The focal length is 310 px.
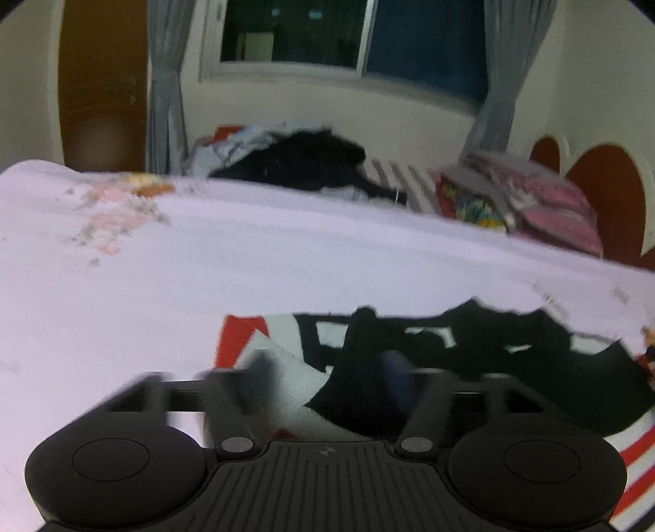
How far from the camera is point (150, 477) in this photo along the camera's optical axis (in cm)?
4.4

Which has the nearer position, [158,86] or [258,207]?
[258,207]

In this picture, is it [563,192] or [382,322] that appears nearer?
[382,322]

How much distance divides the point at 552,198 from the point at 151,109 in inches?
74.53

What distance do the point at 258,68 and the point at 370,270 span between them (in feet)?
5.329

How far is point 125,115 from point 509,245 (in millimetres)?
2055

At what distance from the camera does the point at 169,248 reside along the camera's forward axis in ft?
0.878

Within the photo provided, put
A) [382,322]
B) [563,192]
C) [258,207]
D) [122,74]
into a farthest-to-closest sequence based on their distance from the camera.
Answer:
[122,74]
[563,192]
[258,207]
[382,322]

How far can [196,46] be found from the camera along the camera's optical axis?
1195mm

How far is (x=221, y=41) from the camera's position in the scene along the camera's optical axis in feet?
4.061

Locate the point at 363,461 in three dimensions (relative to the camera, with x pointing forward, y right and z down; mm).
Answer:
(56, 7, 37)

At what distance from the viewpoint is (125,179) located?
36.4 cm

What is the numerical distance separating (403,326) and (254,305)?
0.382 feet

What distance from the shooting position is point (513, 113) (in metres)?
1.348

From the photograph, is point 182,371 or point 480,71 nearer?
point 182,371

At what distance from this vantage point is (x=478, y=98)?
1.427 m

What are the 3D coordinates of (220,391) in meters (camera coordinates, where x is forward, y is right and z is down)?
(0.086, -0.033, 0.033)

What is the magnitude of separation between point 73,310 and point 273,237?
0.679 feet

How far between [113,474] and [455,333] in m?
0.239

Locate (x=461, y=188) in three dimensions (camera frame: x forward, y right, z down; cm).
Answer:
(111.0, 53.5, -38.4)

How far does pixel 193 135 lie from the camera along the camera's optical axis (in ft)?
4.947

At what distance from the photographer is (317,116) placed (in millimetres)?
1490

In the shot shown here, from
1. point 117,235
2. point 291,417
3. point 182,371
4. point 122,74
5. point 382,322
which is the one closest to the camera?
point 291,417
